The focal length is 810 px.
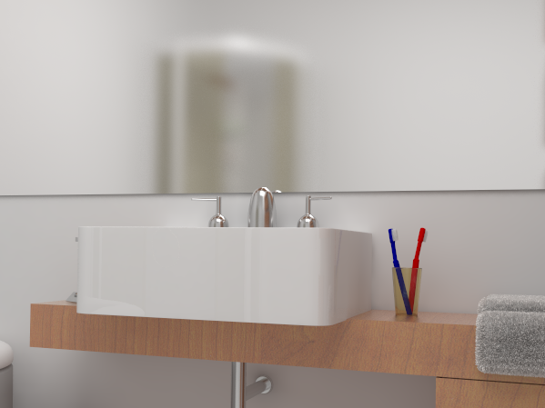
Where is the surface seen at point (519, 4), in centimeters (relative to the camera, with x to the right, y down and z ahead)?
(65, -53, 223)

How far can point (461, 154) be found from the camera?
2251 mm

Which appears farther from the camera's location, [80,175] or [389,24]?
[80,175]

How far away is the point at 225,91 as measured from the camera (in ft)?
8.08

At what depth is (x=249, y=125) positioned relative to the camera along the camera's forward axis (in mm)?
2435

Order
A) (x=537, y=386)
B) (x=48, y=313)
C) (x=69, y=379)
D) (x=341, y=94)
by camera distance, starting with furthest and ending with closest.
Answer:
(x=69, y=379) → (x=341, y=94) → (x=48, y=313) → (x=537, y=386)

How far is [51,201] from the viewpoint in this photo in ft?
8.64

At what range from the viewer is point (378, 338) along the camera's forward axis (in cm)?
194

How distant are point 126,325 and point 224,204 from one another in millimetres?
518

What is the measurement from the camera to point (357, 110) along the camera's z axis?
7.68 ft

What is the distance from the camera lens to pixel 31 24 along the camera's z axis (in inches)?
106

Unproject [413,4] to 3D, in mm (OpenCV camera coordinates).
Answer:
(389, -553, 2313)

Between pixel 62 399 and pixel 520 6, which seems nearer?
pixel 520 6

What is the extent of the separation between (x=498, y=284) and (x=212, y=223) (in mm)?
804

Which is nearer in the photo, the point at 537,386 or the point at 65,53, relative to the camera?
the point at 537,386

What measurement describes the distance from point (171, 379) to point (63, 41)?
3.82ft

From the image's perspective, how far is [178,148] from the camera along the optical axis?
8.20ft

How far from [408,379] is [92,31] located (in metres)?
1.47

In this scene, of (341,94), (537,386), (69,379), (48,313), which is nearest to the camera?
(537,386)

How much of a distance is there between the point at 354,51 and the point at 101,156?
863 mm

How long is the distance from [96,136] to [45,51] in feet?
1.17

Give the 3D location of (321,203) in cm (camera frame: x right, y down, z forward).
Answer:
(14, 0, 236)

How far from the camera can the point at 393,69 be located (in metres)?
2.32
